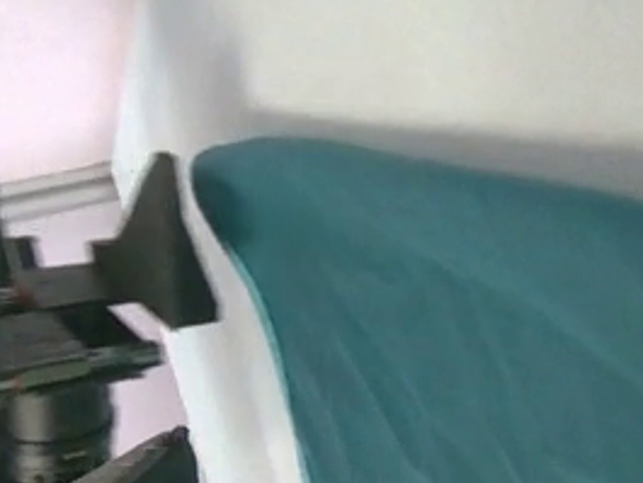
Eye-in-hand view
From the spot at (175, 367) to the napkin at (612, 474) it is 28.9 in.
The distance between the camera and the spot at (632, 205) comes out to 8.5 in.
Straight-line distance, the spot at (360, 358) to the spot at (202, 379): 16.0 in.
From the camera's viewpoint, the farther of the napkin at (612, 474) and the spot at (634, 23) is the napkin at (612, 474).
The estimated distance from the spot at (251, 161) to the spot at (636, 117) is 10.8 in.
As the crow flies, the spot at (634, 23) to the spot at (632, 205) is 1.5 in.
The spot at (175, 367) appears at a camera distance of 37.5 in.
